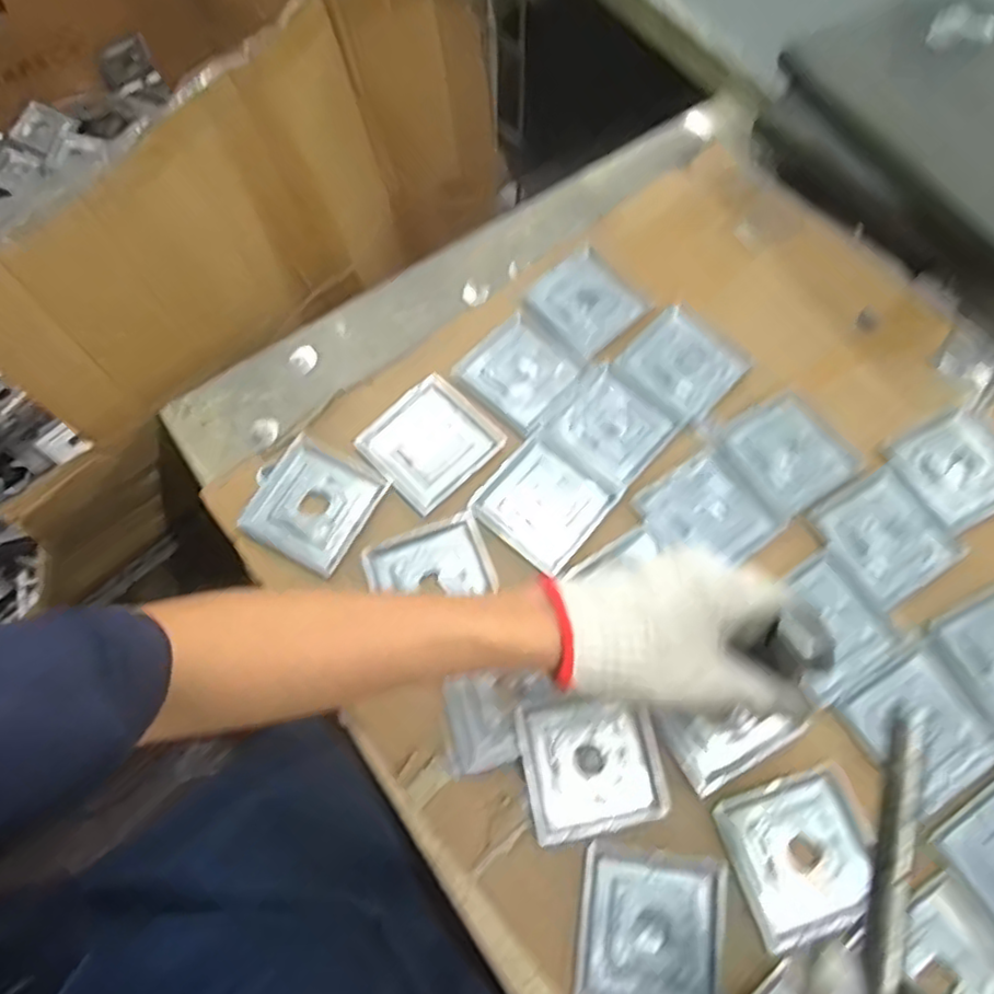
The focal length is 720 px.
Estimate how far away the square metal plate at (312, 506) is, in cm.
58.4
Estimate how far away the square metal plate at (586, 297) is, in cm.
65.9
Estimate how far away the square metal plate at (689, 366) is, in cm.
62.8
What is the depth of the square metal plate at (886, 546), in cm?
57.6
